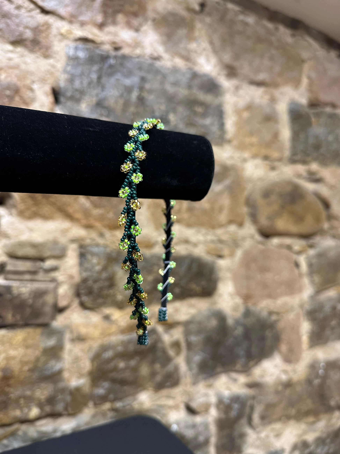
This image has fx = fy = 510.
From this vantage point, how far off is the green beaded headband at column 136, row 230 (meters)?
The camera is 0.344 m from the green beaded headband at column 136, row 230.
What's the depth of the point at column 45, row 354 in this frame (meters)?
That's 0.464 m.
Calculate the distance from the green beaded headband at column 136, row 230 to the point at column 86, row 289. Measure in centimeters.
15.9 cm
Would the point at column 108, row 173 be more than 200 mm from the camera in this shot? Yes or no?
Yes.
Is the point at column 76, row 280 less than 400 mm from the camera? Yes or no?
No.
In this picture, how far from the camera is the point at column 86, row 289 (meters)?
I'd estimate 0.482 m.
